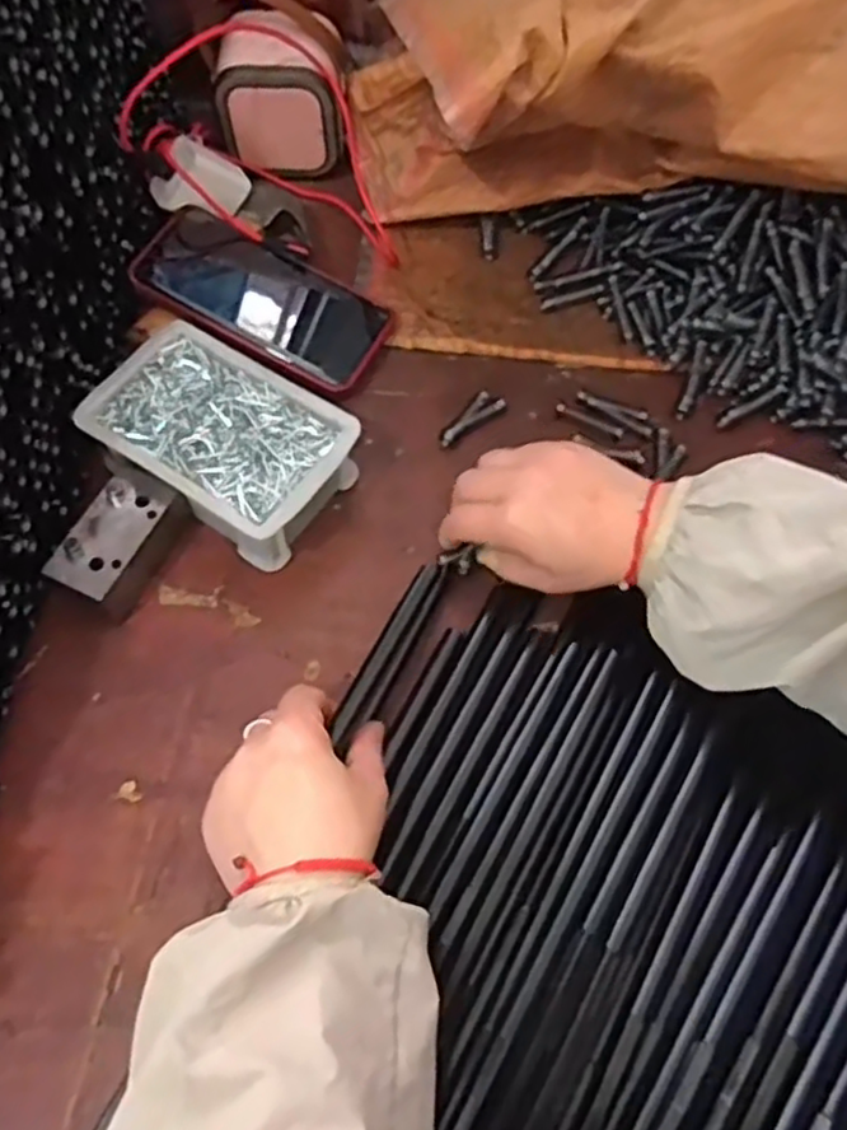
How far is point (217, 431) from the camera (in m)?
0.477
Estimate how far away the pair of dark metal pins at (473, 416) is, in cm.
53.9
